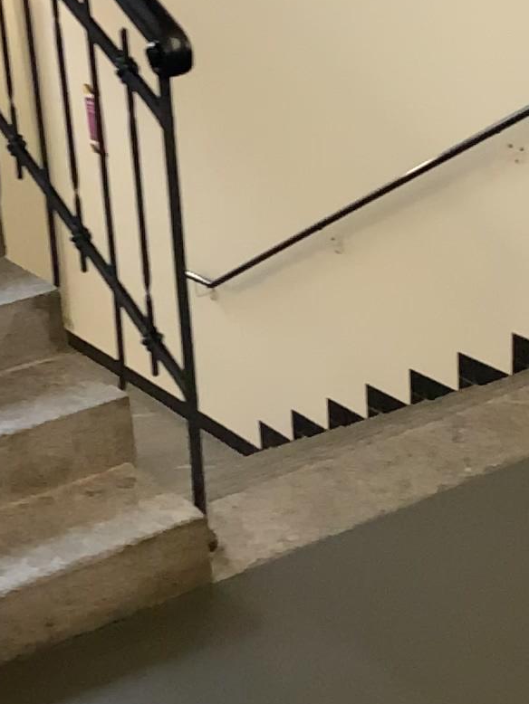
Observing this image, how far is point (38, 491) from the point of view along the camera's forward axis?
2.91 m

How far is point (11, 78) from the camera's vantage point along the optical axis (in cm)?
335

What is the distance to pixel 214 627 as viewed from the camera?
2.73 m

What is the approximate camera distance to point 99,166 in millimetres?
3113

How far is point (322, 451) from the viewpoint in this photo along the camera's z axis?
3.32 m

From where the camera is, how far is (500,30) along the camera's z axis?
4.62 metres

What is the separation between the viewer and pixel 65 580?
2713mm

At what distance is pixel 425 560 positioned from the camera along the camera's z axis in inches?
114
